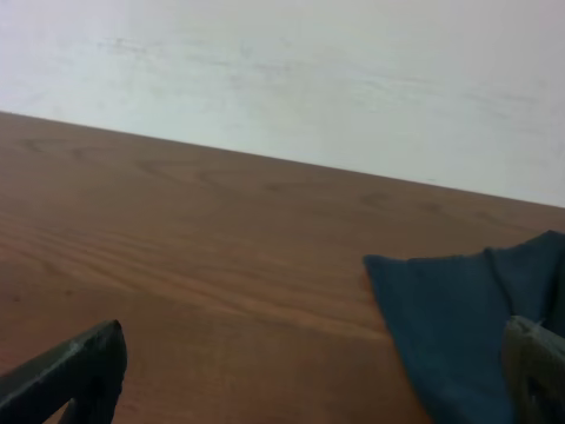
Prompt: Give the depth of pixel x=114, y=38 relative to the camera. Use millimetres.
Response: 584 mm

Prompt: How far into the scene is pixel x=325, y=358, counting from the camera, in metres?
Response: 0.299 m

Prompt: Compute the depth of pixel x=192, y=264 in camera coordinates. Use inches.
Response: 15.2 in

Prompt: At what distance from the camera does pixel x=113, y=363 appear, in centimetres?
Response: 9.4 cm

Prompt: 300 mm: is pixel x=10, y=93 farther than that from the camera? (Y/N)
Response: Y

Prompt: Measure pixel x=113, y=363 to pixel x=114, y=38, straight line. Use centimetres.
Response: 60.9 cm

